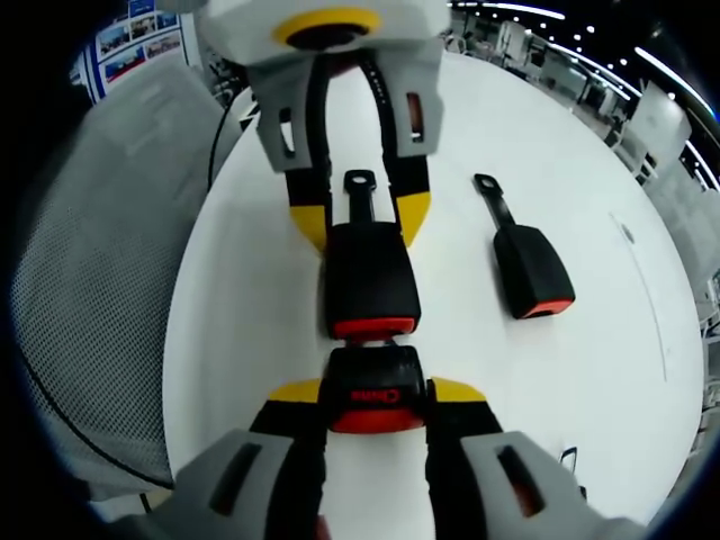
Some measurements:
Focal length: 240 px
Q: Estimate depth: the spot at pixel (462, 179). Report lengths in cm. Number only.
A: 21.5
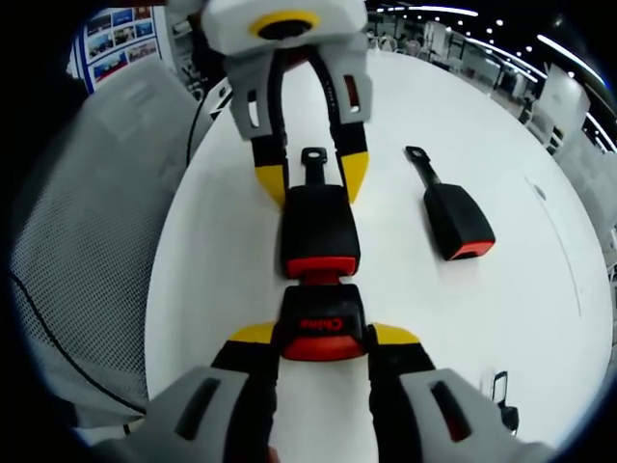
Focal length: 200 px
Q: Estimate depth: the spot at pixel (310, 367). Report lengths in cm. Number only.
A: 11.2
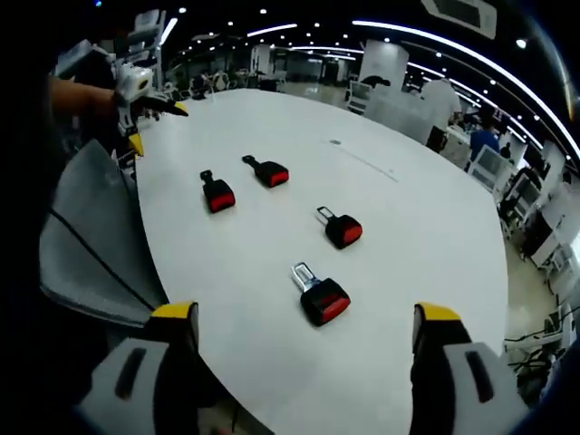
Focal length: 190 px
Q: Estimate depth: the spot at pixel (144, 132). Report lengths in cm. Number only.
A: 66.3
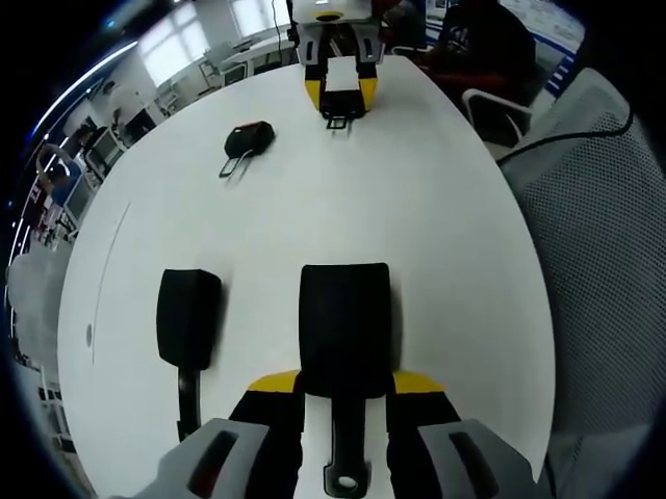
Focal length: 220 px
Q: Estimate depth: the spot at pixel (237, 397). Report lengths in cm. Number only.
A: 11.9
